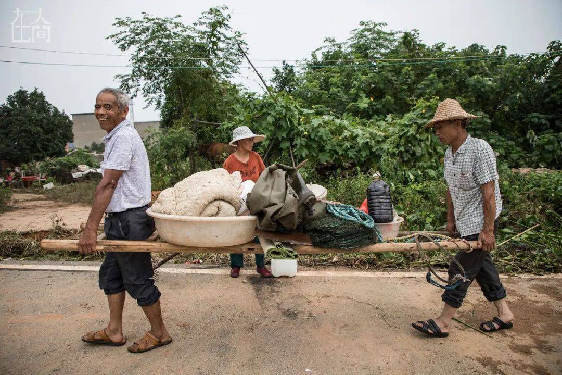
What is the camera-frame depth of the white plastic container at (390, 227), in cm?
266.0
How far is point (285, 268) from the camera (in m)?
2.197
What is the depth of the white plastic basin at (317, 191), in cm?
282.6
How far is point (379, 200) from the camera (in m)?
2.629
